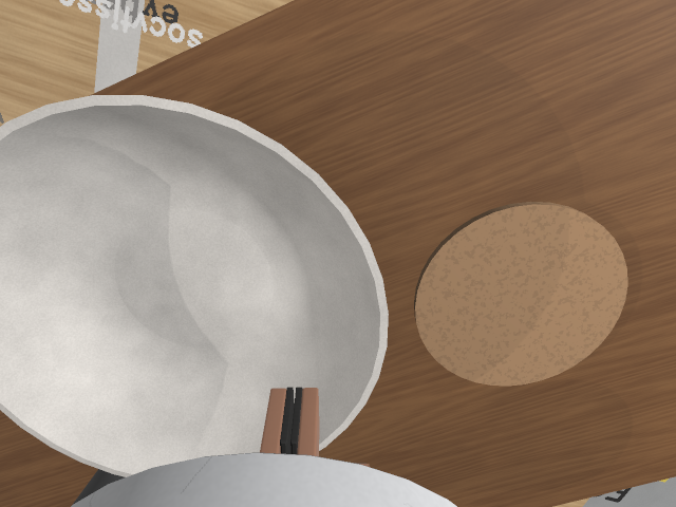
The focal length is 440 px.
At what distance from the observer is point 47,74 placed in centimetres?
17.3

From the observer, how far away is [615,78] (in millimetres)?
171

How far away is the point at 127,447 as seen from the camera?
0.207 metres

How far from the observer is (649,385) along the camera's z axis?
23.2 cm

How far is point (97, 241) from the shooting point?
19.6 cm

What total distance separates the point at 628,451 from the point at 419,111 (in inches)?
8.95

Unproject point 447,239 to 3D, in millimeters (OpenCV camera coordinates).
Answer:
(48, -6, 197)

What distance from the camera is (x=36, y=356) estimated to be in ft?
0.644

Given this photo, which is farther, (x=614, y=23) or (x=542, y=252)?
(x=542, y=252)

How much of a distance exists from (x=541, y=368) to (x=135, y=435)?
20.0cm

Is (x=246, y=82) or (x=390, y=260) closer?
(x=246, y=82)

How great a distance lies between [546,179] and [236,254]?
138 mm

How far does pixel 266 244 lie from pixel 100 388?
0.106 meters

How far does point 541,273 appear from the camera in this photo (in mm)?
201

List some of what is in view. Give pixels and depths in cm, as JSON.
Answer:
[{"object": "bowl", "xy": [173, 284], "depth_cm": 20.5}, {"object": "coaster", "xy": [520, 294], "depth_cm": 20.6}]

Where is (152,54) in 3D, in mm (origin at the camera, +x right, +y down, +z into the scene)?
(-71, -76, 169)

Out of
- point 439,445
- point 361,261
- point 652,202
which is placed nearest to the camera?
point 361,261

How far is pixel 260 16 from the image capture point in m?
0.163
